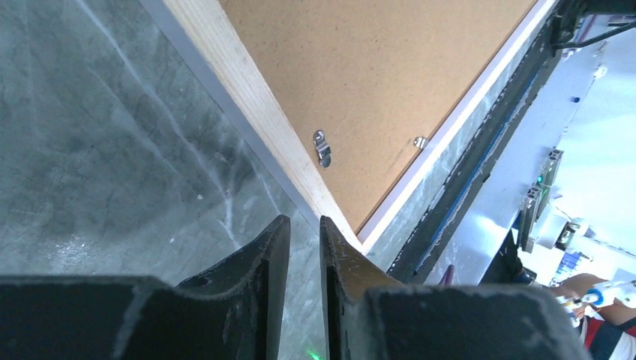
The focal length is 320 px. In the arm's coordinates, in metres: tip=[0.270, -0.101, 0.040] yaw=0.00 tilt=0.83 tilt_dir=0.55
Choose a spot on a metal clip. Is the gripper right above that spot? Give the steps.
Metal clip: at (323, 150)
Where the gripper would land: (260, 191)
Error right in the image ≈ 0.035 m
Error up in the image ≈ 0.018 m
Image right, in the arm's axes = (cos(yaw), sin(yaw)) = (cos(0.00), sin(0.00)) = (1.000, 0.000)
Image up, in the arm's axes = (-sin(yaw), cos(yaw)) = (0.000, 1.000)
Move = error right × image right + error up × image up = 0.035 × (1.000, 0.000) + 0.018 × (0.000, 1.000) = (0.035, 0.018) m
Target = tip + move = (0.270, -0.101) + (0.035, 0.018) = (0.305, -0.083) m
Length of the move = √(0.035² + 0.018²) = 0.039 m
Lined up (within 0.02 m)? 0.039 ≥ 0.02, so no
